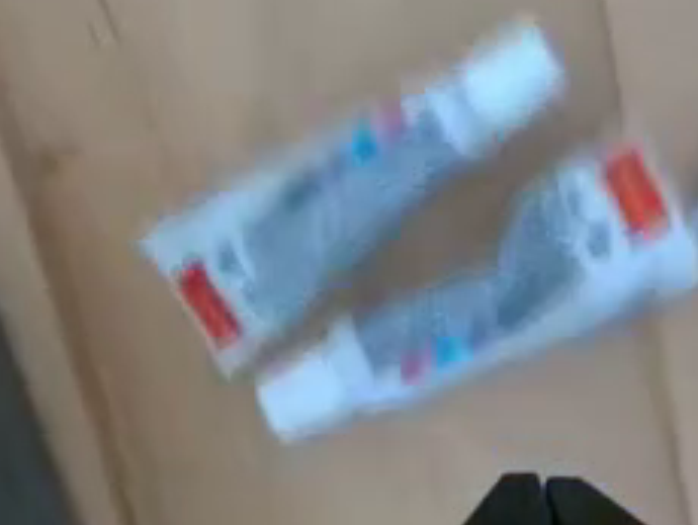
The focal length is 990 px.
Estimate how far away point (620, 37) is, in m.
0.219
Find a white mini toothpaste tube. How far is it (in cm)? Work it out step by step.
Location: (256, 247)
Opposite edges: (186, 304), (561, 62)
Size in pixels = sqrt((561 - 186)**2 + (304 - 62)**2) = 446 px
Real size ~ 9.9 cm
Depth = focal length * real size / size in pixels = 990 * 9.9 / 446 = 22.0 cm
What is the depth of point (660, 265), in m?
0.212
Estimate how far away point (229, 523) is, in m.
0.243
